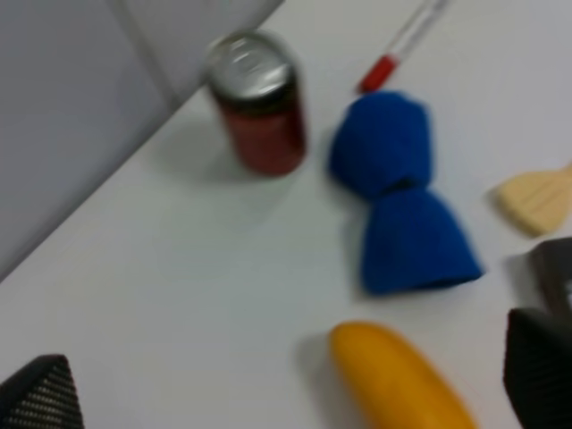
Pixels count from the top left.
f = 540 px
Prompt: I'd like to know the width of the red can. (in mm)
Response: 54

